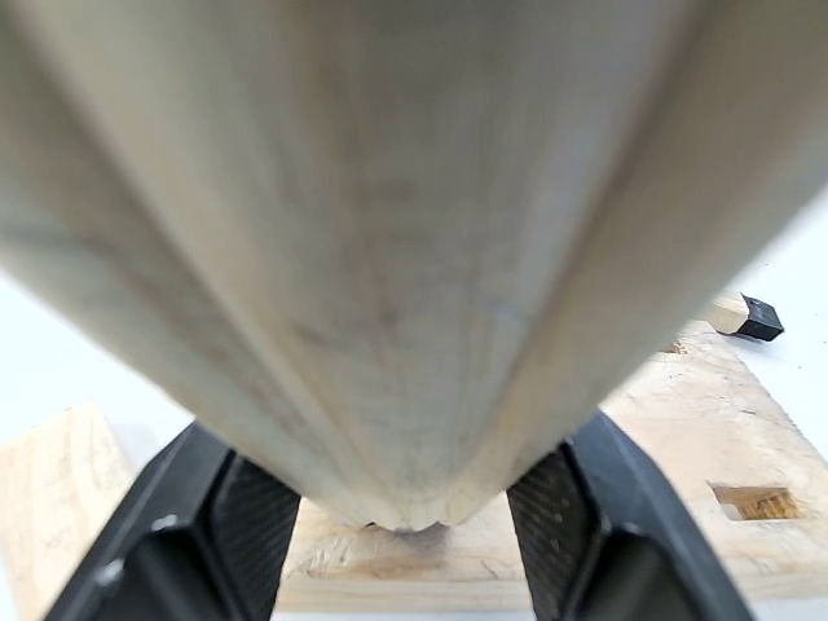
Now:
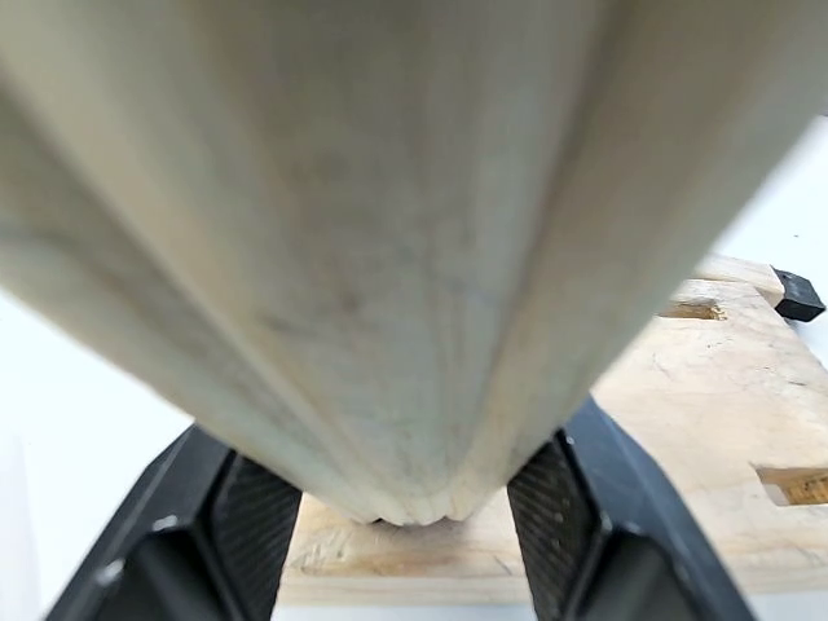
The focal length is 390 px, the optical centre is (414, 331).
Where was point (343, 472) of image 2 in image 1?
moved
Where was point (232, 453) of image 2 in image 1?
on the gripper
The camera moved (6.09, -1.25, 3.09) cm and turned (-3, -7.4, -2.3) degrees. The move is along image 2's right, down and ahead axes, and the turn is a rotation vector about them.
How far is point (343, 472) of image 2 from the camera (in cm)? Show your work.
In image 1: it moved, so can't triangulate
Estimated depth ≈ 6.7 cm
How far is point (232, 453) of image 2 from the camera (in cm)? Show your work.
In image 1: it moves with the camera, so can't triangulate
Estimated depth ≈ 6.3 cm
